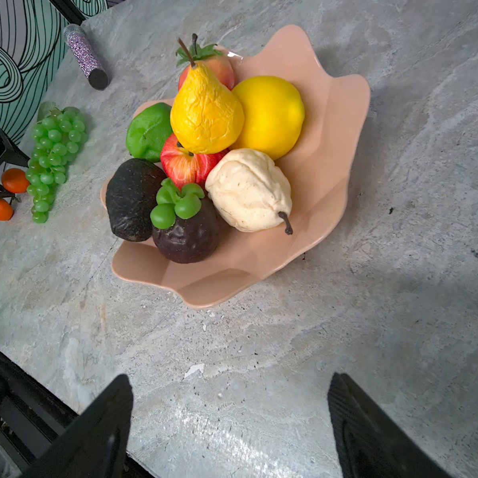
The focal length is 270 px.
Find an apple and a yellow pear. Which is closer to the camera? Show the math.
Apple: pixel (187, 166), depth ≈ 23.7 cm
Yellow pear: pixel (206, 112), depth ≈ 19.5 cm
Depths: 19.5 < 23.7
Answer: yellow pear
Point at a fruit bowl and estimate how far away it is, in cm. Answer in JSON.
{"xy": [248, 256], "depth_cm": 22.4}
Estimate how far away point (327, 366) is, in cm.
19.7
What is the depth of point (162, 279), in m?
0.23
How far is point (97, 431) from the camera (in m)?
0.07
